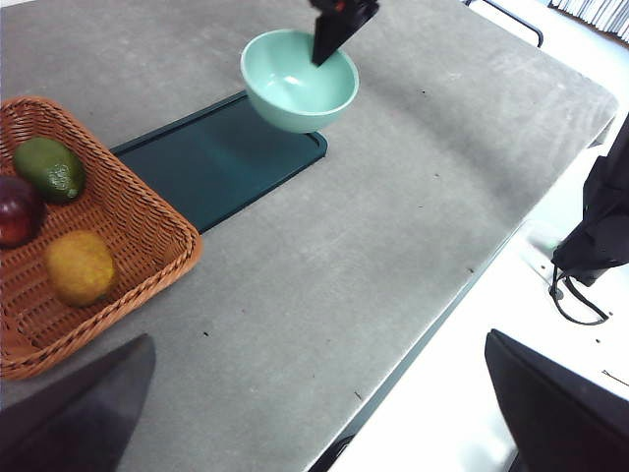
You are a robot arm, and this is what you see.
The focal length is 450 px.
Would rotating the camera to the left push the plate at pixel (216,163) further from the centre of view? no
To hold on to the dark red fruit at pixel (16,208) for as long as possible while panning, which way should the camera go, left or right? left
